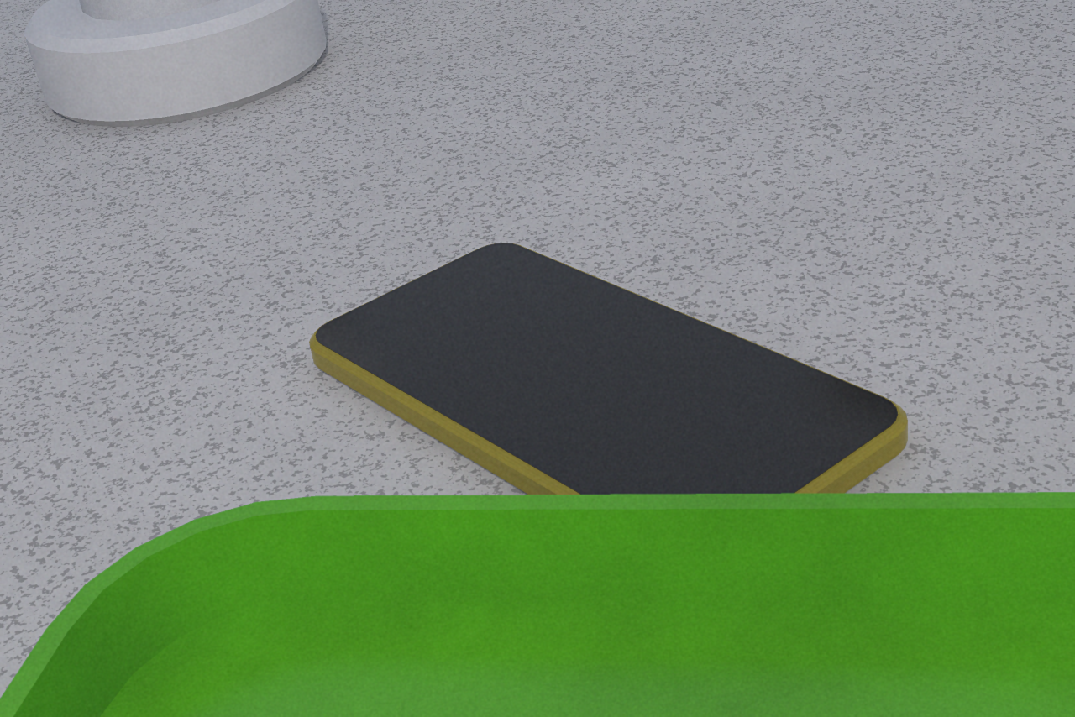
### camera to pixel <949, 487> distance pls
approximately 30.2 cm

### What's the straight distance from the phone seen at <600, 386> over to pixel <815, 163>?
approximately 14.6 cm

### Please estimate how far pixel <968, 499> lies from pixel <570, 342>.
approximately 12.2 cm

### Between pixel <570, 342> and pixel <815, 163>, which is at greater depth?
pixel <815, 163>

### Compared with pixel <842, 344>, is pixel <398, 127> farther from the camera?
yes

